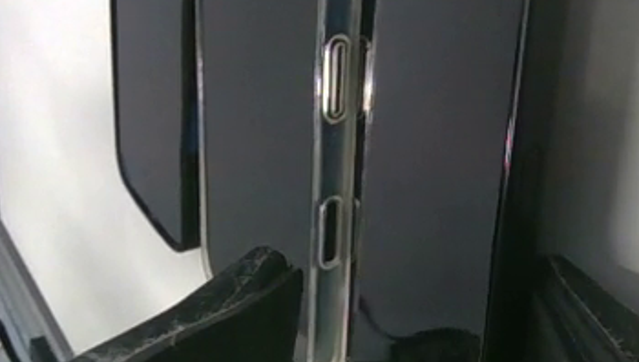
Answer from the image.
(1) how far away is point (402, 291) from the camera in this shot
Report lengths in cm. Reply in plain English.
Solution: It's about 15.6 centimeters away.
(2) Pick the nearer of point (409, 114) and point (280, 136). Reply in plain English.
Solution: Looks like point (409, 114).
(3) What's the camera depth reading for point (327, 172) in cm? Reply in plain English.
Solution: Looks like 19.8 centimeters.
